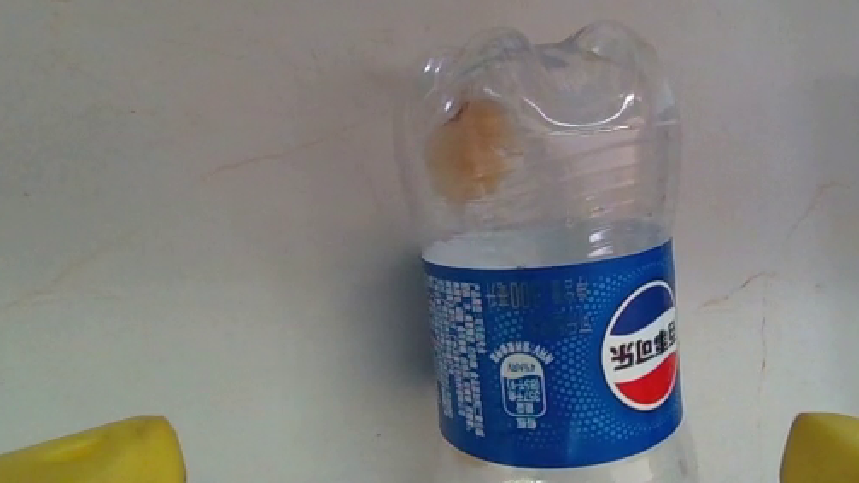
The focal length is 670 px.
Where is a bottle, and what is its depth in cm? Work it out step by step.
Location: (540, 149)
Edges: (431, 325), (673, 313)
Span in pixels = sqrt((673 - 431)^2 + (325 - 313)^2) = 242 px
Actual span ≈ 5.1 cm
Depth = focal length * actual span / span in pixels = 670 * 5.1 / 242 = 14.1 cm
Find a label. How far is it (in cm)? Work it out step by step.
Location: (555, 355)
Edges: (438, 369), (677, 350)
Span in pixels = sqrt((677 - 438)^2 + (369 - 350)^2) = 240 px
Actual span ≈ 5.1 cm
Depth = focal length * actual span / span in pixels = 670 * 5.1 / 240 = 14.2 cm
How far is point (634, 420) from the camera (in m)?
0.135
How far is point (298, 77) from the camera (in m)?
0.157
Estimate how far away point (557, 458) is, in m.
0.134
